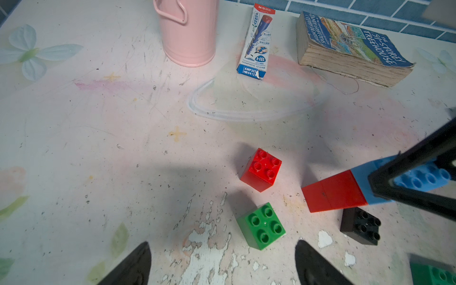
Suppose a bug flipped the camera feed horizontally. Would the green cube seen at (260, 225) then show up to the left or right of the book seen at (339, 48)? right
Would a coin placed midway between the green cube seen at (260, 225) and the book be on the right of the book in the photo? no
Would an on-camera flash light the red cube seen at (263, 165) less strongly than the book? no
